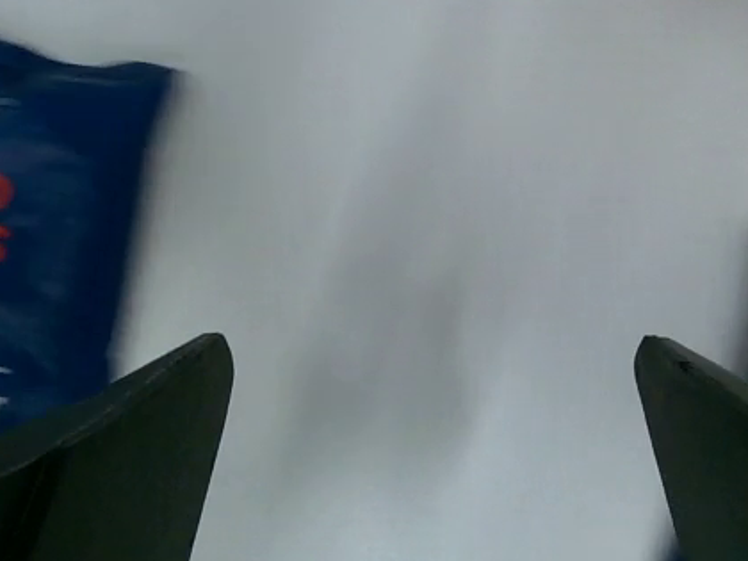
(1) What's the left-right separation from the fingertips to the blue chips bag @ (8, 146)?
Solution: Left by 0.143 meters
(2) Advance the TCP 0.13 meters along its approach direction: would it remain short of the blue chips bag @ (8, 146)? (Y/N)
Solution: N
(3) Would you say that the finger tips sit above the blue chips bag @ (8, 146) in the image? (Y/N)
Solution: N
